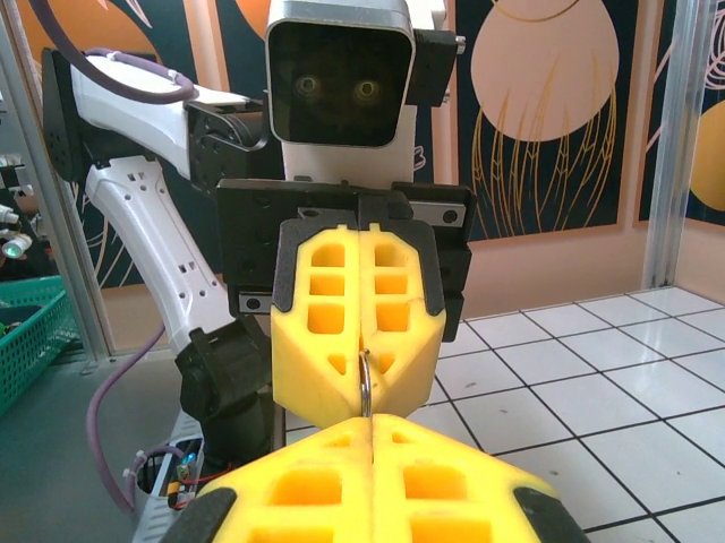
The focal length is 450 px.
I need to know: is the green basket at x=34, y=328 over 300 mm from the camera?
yes
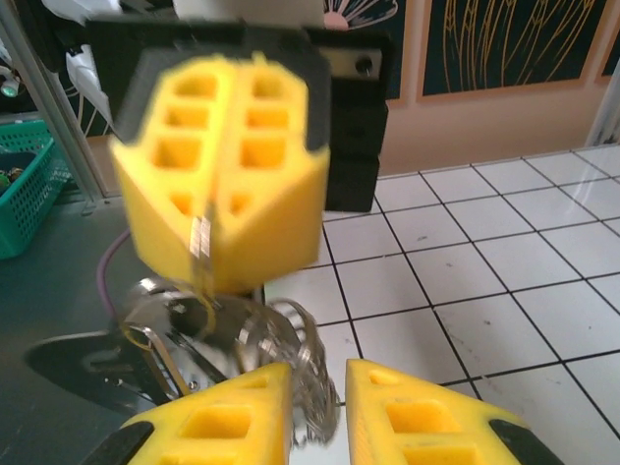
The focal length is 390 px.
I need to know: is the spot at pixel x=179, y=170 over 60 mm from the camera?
yes
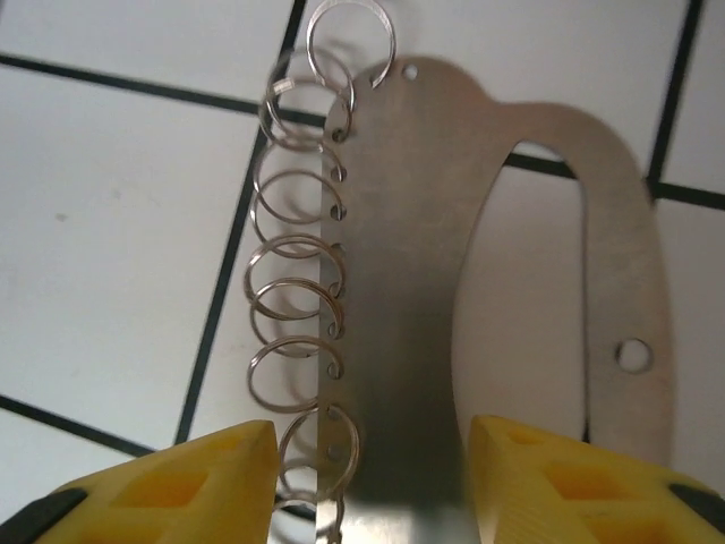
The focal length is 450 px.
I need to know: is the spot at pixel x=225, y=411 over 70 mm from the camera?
yes
